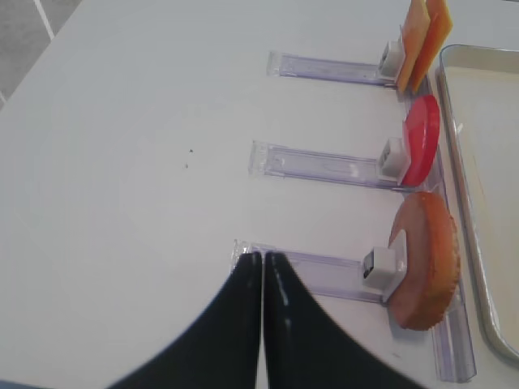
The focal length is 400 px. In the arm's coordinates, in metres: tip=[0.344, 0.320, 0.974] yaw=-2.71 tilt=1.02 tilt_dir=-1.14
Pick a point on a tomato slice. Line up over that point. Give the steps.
Tomato slice: pixel (422, 121)
Going straight down, the gripper lands at: (261, 380)
Offset right in the picture ≈ 0.132 m
Offset up in the picture ≈ 0.175 m
Picture right, in the arm's axes = (cos(yaw), sin(yaw)) = (cos(-2.71), sin(-2.71)) = (-0.908, -0.418)
Picture up, in the arm's axes = (-sin(yaw), cos(yaw)) = (0.418, -0.908)
Move = offset right × picture right + offset up × picture up = 0.132 × (-0.908, -0.418) + 0.175 × (0.418, -0.908) = (-0.047, -0.214) m
Target = tip + move = (0.344, 0.320) + (-0.047, -0.214) = (0.297, 0.106) m
Length of the move = √((-0.047)² + (-0.214)²) = 0.219 m
Lined up before the move (within 0.02 m)? 0.219 ≥ 0.02, so no
